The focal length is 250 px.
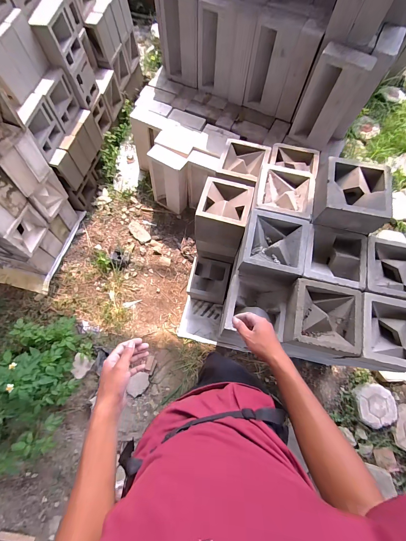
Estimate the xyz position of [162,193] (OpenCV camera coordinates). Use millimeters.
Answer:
(-257, -483, 1574)

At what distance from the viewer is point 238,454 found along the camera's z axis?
0.306 meters

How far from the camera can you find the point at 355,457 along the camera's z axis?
0.371 metres

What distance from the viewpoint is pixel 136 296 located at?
1.485m

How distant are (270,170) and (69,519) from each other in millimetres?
1019

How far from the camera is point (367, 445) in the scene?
4.019ft

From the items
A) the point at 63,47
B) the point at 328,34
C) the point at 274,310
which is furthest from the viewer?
the point at 63,47

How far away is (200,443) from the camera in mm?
339

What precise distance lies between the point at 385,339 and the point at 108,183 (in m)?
1.704

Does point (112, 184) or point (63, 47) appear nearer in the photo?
point (63, 47)

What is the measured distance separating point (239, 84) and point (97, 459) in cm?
163.6

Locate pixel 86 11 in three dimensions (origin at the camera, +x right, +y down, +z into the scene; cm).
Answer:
(-67.2, -149.1, 143.6)

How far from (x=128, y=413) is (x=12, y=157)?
1.306 m

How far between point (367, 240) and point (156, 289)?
3.587 ft

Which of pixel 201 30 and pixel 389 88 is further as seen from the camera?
pixel 389 88

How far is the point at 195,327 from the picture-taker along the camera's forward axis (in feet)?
4.612

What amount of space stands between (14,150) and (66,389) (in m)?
1.082

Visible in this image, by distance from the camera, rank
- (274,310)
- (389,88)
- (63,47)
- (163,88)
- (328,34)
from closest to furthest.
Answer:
(274,310), (328,34), (63,47), (163,88), (389,88)

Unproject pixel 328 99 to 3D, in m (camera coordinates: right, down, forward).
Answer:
(0.547, -0.744, 1.084)

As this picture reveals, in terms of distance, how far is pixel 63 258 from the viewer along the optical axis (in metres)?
1.468

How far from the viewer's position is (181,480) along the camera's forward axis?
0.267 meters

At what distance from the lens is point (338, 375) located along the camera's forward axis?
131.2 centimetres

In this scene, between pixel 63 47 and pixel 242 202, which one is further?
pixel 63 47
